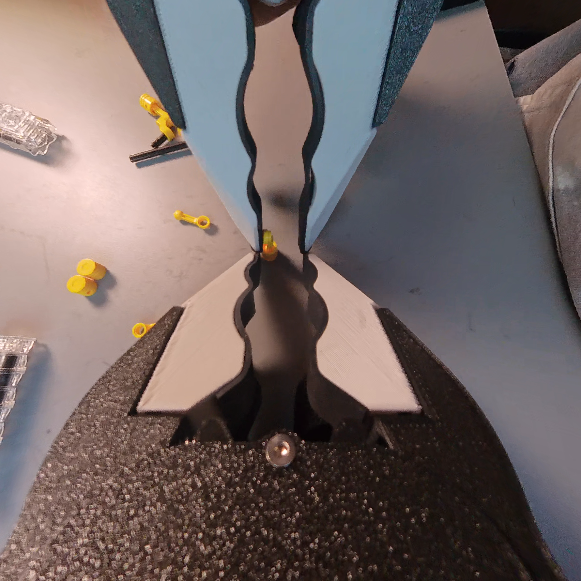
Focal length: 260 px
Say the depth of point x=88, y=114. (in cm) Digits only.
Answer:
17.6
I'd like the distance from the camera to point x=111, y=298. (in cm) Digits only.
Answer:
14.7
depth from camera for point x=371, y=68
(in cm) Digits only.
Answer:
8.2
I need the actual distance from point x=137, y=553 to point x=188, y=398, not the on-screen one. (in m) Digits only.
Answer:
0.029
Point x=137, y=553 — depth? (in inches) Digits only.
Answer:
1.6
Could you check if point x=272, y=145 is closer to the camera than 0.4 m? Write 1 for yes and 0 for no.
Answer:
1
